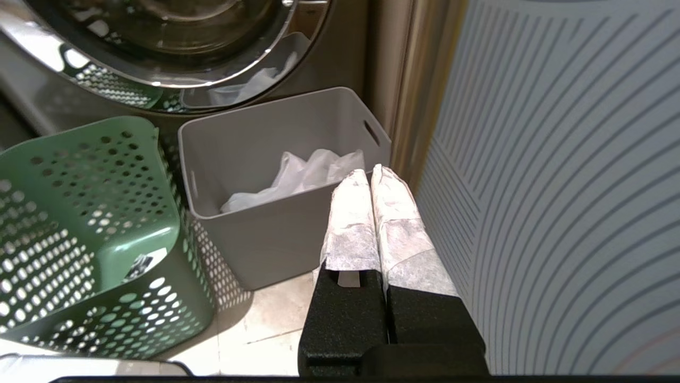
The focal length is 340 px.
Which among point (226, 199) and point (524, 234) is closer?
point (524, 234)

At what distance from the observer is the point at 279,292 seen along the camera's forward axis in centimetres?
72.0

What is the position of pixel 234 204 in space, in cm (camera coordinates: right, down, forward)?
(-24.3, 2.9, 77.0)

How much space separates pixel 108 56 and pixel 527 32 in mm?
599

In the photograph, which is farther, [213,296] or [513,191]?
[213,296]

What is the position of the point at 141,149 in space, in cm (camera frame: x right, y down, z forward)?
(-39.9, -8.3, 67.7)

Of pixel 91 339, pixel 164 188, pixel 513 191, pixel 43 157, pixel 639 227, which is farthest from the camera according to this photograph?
pixel 164 188

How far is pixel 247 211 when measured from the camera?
20.00 inches

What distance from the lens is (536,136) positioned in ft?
0.83

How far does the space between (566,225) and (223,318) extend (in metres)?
0.64

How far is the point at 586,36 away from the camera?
0.20m

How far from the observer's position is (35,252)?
594 mm

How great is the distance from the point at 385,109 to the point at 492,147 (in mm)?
501

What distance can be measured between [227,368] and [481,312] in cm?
48.1

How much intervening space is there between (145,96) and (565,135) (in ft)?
2.13

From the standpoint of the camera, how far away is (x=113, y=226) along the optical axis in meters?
0.76

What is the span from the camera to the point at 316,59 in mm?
654

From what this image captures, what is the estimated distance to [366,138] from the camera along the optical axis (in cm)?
68.1

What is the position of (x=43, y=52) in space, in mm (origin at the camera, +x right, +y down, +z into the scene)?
(-461, -213, 523)

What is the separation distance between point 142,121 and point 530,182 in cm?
64.9

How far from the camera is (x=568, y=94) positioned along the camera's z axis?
0.22 meters

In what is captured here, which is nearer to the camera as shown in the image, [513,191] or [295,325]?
[513,191]

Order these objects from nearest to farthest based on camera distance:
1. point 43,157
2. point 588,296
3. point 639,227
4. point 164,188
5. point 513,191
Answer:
point 639,227
point 588,296
point 513,191
point 43,157
point 164,188
